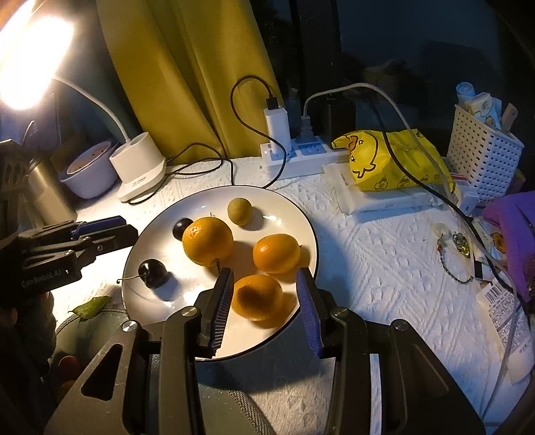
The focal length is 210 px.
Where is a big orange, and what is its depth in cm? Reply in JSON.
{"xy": [207, 240], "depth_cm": 15.8}
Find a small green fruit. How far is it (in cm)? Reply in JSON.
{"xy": [239, 210], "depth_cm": 20.0}
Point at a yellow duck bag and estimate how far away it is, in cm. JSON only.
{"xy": [388, 160], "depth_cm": 16.7}
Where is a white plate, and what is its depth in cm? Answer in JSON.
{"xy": [294, 213], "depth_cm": 18.5}
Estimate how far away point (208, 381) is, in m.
0.110
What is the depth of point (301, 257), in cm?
16.1
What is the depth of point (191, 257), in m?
0.164
